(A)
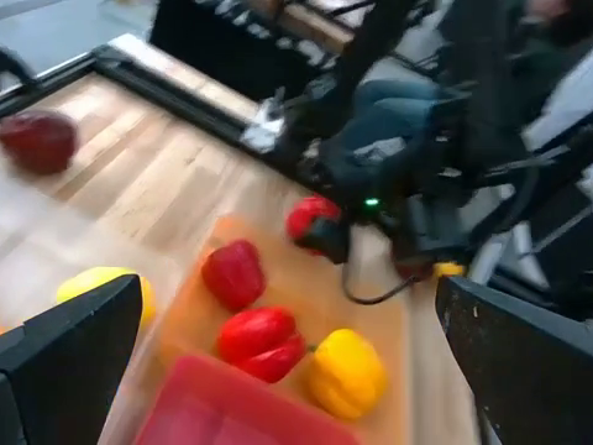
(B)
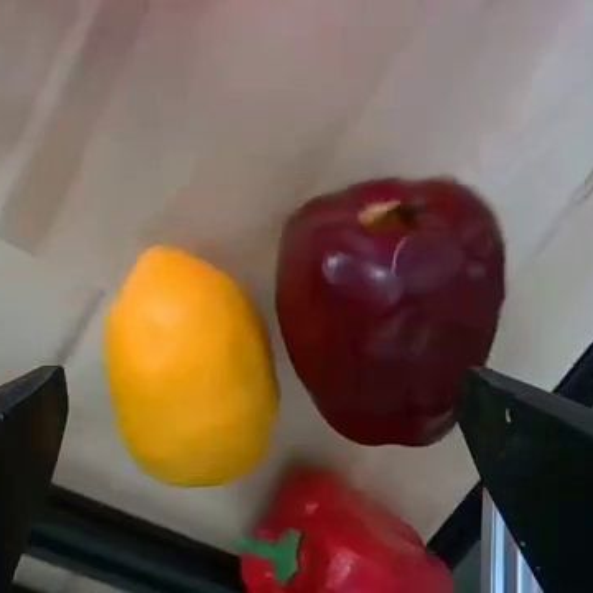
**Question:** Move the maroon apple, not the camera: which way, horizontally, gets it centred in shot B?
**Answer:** Left.

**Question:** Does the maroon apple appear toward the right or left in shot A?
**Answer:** Left.

